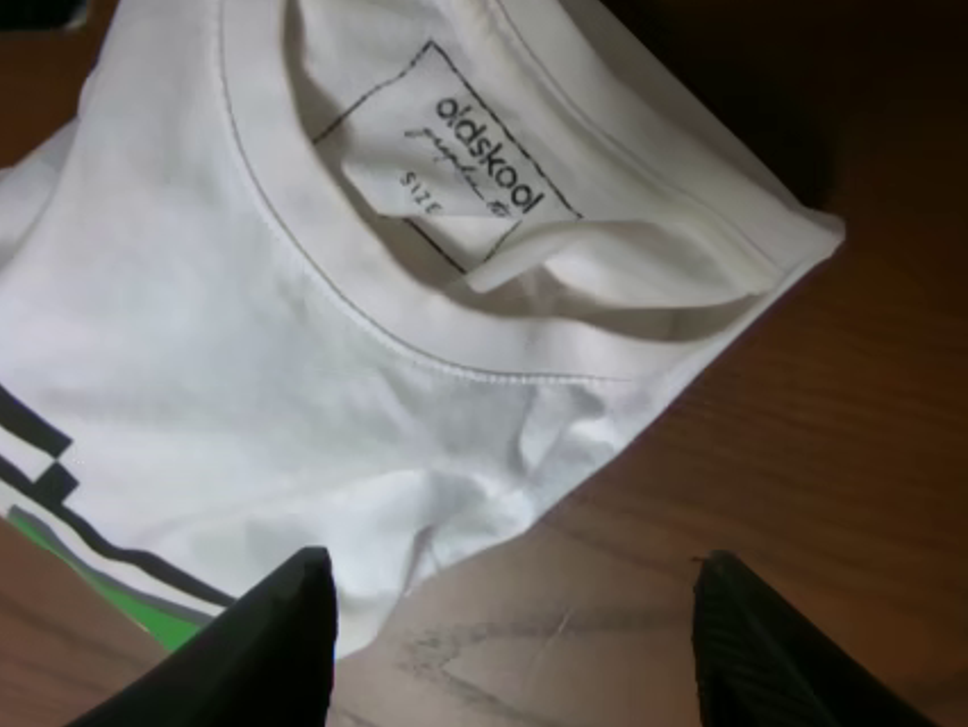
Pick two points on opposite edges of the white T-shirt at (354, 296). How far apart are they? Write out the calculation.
Actual size ≈ 14.7 cm
Edge pixels: (86, 89), (586, 475)
Size in the image = √((586 − 86)² + (475 − 89)²) = 632 px
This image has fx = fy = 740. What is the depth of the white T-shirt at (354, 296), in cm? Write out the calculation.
Depth = focal length × actual size ÷ size in the image = 740 × 14.7 ÷ 632 = 17.2 cm
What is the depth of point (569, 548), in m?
0.231
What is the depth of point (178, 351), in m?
0.164
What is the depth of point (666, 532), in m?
0.228
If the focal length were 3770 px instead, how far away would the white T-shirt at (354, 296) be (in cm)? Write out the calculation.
Depth = focal length × actual size ÷ size in the image = 3770 × 14.7 ÷ 632 = 87.7 cm
